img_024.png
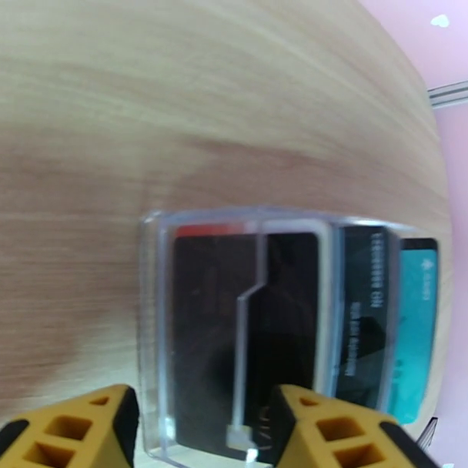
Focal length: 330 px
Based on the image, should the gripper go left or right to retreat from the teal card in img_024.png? left
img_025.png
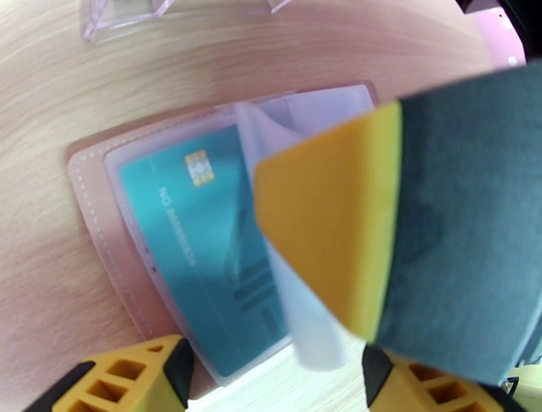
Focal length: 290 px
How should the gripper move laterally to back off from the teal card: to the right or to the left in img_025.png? right
